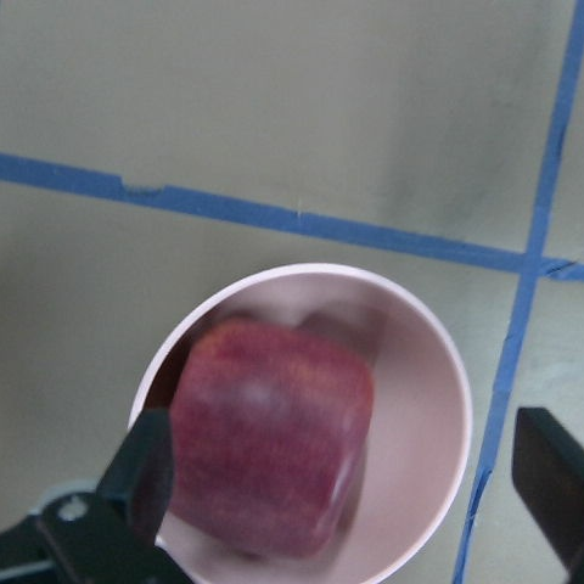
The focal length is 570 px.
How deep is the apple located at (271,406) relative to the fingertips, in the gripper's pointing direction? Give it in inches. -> ~1.2 in.
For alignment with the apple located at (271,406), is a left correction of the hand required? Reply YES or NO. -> YES.
